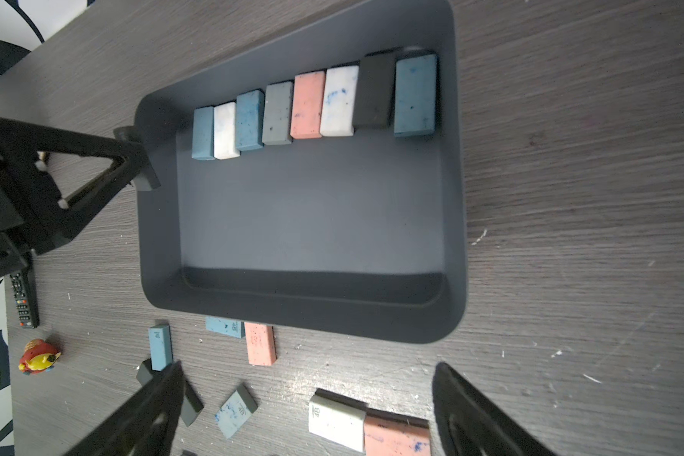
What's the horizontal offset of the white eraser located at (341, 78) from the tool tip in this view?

Right by 2 centimetres.

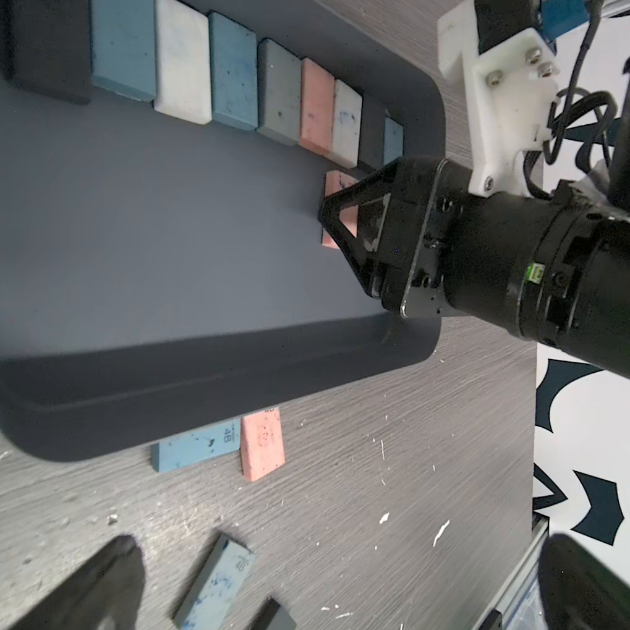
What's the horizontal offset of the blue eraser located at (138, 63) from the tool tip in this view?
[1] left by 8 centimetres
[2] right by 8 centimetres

[1]

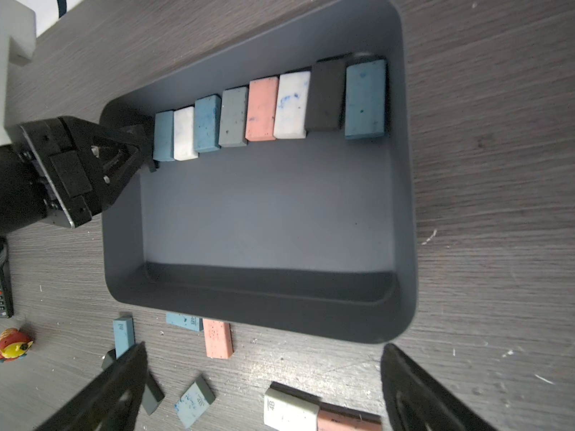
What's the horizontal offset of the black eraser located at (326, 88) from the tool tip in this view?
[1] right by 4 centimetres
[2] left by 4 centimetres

[1]

